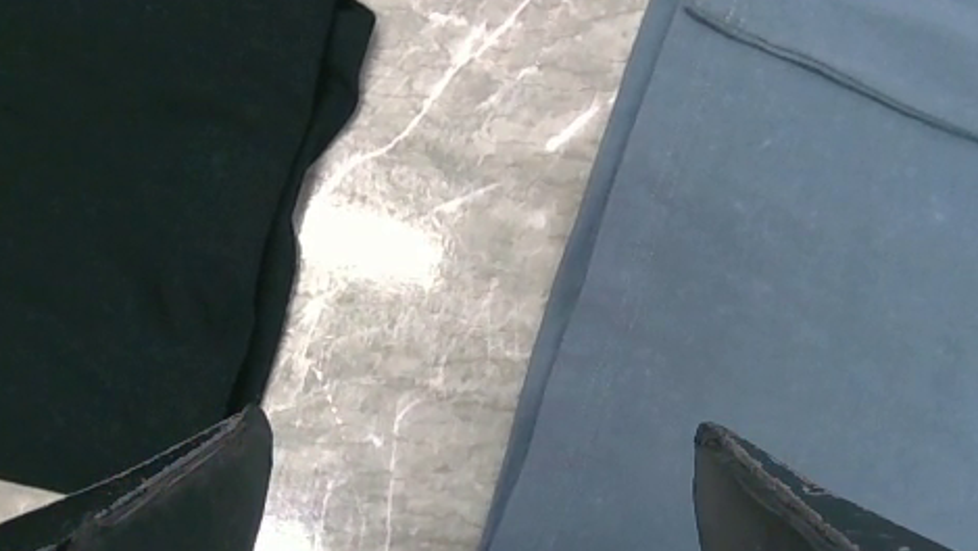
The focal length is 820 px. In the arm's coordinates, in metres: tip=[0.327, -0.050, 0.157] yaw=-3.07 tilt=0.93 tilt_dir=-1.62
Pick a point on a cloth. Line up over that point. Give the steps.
Cloth: at (878, 243)
Spot straight below the gripper: (435, 405)
Gap right in the image ≈ 0.168 m
Gap up in the image ≈ 0.062 m
Image right, in the arm's axes = (cos(yaw), sin(yaw)) = (cos(-3.07), sin(-3.07)) = (-0.997, -0.072)
Image up, in the arm's axes = (-sin(yaw), cos(yaw)) = (0.072, -0.997)
Move = gap right * image right + gap up * image up = 0.168 * (-0.997, -0.072) + 0.062 * (0.072, -0.997) = (-0.163, -0.074) m
Goal = tip + move = (0.327, -0.050) + (-0.163, -0.074) = (0.164, -0.124) m
Length of the move = sqrt((-0.163)^2 + (-0.074)^2) = 0.179 m
Lined up already (within 0.02 m)? 0.179 >= 0.02, so no
